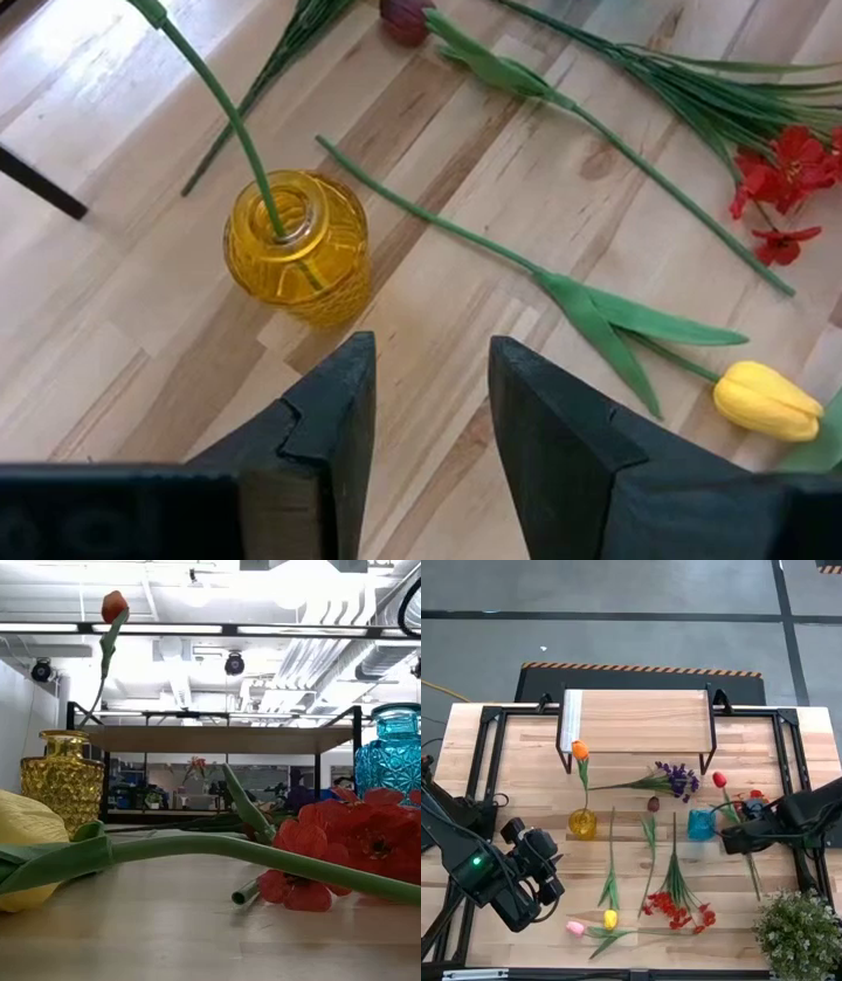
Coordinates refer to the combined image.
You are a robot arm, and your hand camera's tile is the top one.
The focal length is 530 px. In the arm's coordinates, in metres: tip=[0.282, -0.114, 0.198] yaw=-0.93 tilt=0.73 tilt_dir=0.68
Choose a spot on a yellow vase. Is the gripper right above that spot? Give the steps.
Yellow vase: at (293, 248)
Spot straight below the gripper: (425, 440)
Gap right in the image ≈ -0.060 m
Gap up in the image ≈ 0.076 m
Image right, in the arm's axes = (cos(yaw), sin(yaw)) = (cos(-0.93), sin(-0.93)) = (0.598, -0.802)
Image up, in the arm's axes = (-sin(yaw), cos(yaw)) = (0.802, 0.598)
Move = gap right × image right + gap up × image up = -0.060 × (0.598, -0.802) + 0.076 × (0.802, 0.598) = (0.025, 0.094) m
New position = tip + move = (0.282, -0.114) + (0.025, 0.094) = (0.307, -0.020) m
Length of the move = √(0.025² + 0.094²) = 0.097 m
Lined up (within 0.02 m)? 0.097 ≥ 0.02, so no
